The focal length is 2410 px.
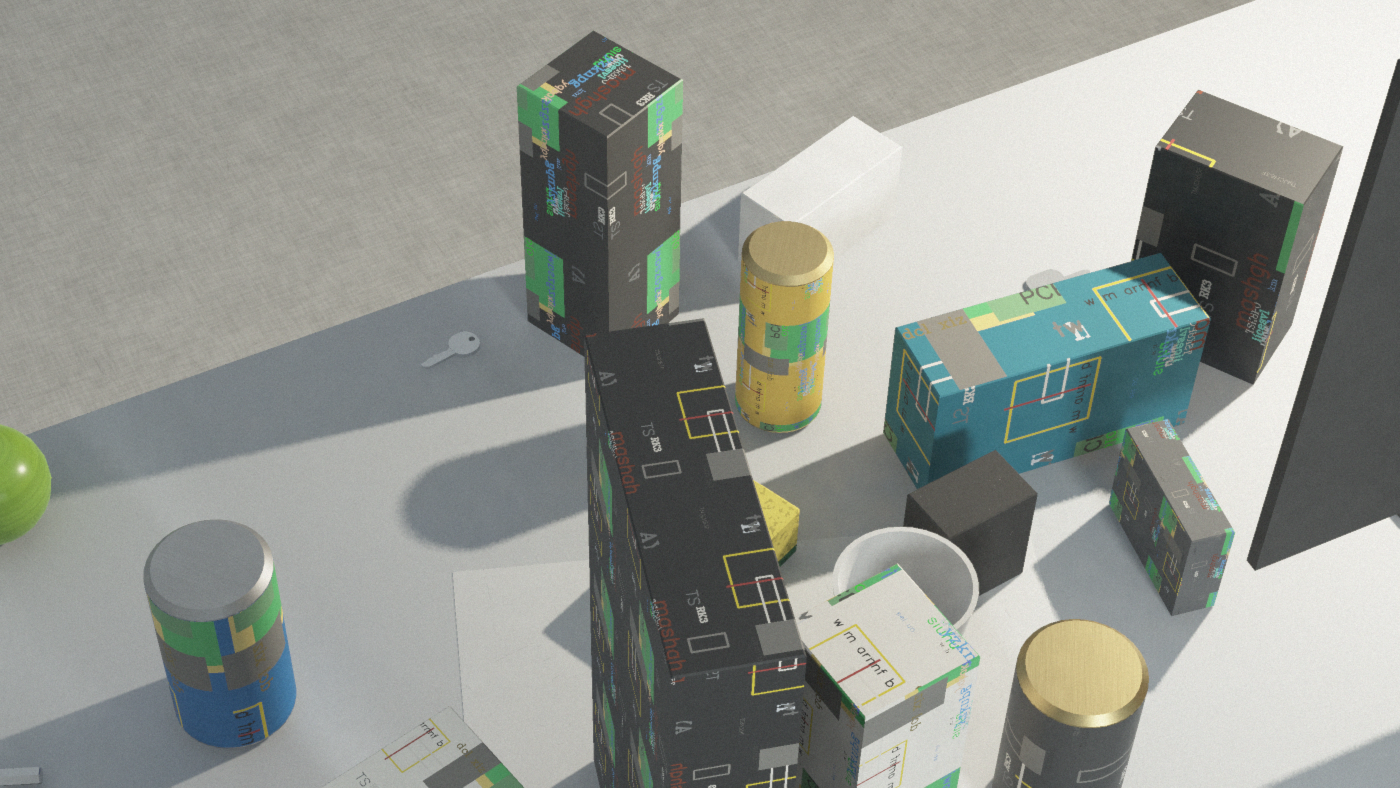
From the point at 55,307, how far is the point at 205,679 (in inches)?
49.65

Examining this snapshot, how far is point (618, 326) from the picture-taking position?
1.470 metres

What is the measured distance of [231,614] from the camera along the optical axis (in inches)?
47.80

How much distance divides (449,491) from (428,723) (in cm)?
35.6

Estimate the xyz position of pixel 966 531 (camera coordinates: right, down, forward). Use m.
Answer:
(0.146, 0.075, 1.320)

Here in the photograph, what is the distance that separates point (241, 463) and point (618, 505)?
1.580 feet

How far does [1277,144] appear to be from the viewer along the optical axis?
141.7cm

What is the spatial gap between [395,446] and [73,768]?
10.92 inches

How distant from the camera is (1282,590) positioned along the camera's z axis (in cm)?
138.7

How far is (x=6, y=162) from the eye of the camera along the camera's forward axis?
2.567m

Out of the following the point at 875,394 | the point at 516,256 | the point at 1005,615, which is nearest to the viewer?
the point at 1005,615

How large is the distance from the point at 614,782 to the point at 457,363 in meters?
0.376

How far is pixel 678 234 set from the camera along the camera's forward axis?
147.3 centimetres

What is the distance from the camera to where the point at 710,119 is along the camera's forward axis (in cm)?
263.6

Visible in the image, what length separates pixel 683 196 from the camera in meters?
2.552

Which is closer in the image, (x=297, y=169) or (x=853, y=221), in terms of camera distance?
(x=853, y=221)

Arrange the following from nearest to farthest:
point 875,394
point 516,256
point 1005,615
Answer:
point 1005,615 → point 875,394 → point 516,256

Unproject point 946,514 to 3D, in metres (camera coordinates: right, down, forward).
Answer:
(0.136, 0.066, 1.326)

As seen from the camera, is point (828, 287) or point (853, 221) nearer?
point (828, 287)

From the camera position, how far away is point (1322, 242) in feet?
5.196

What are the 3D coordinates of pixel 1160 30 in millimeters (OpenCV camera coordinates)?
(527, -416, 2755)

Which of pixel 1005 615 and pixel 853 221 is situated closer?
pixel 1005 615

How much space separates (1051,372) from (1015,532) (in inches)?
3.84
